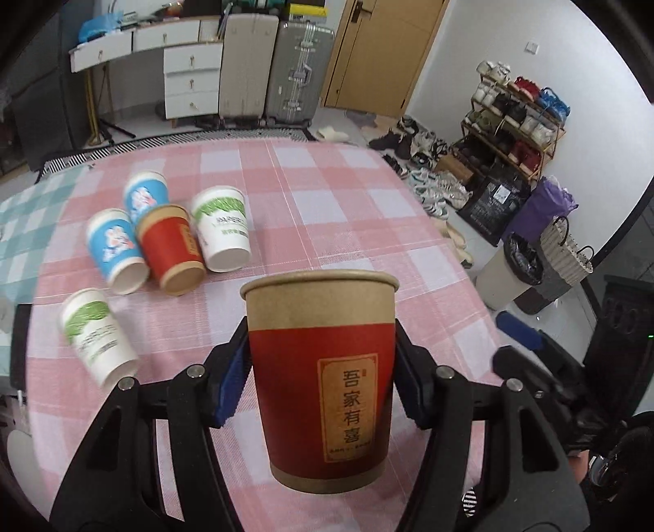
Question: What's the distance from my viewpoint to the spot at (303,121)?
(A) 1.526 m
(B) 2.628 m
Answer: (A)

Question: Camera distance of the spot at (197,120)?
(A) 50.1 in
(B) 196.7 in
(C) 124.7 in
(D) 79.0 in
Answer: (A)

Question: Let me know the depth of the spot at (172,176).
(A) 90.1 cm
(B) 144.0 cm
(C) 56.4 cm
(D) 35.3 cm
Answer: (D)

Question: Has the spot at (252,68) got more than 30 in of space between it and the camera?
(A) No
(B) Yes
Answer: (B)

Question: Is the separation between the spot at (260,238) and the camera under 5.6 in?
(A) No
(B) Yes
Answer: (A)

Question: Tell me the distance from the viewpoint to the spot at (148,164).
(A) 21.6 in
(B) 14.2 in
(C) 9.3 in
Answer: (B)

